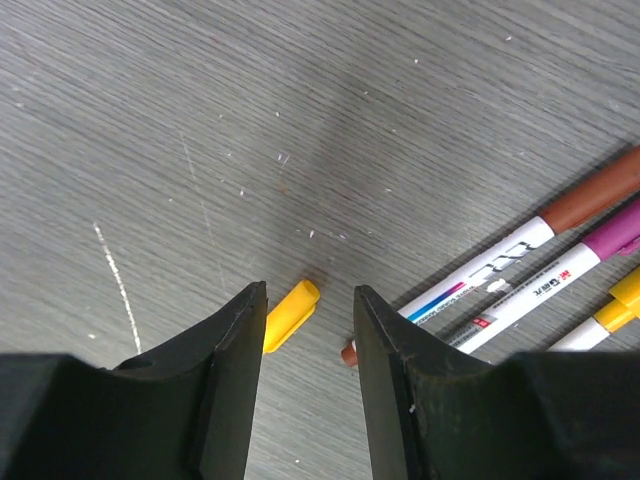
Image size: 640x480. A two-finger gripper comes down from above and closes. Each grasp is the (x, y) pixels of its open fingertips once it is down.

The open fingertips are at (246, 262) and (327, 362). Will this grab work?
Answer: Yes

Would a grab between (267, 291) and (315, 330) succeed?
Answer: Yes

